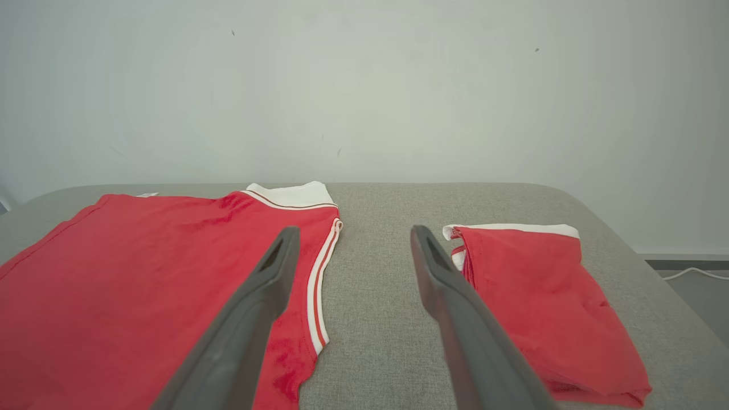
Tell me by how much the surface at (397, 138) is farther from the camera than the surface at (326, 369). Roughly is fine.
about 372 mm
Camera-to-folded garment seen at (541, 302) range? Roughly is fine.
about 232 mm
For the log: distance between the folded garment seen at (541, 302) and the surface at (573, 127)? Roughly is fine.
about 482 mm
